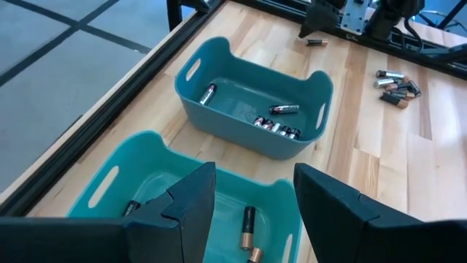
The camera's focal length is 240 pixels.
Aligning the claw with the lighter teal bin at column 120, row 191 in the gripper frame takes 144 mm to the left and 100 mm down.
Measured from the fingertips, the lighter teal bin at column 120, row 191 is 221 mm away.
